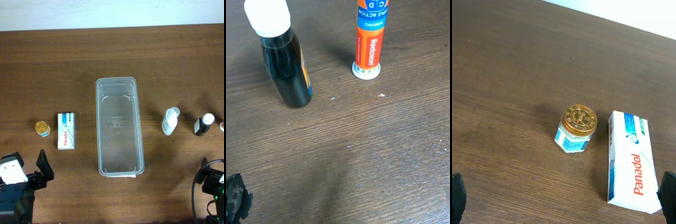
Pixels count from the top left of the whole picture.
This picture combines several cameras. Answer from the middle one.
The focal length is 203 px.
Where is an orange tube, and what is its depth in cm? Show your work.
Location: (369, 39)
Edges: (356, 38), (383, 40)
Apparent size = sqrt((383 - 356)^2 + (40 - 38)^2) = 27 px
Real size ≈ 2.7 cm
Distance from the camera = focal length * real size / apparent size = 203 * 2.7 / 27 = 20.3 cm
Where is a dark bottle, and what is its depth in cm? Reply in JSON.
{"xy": [285, 59], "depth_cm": 16.7}
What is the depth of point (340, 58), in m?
0.267
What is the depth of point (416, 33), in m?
0.285
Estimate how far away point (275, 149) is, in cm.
20.5
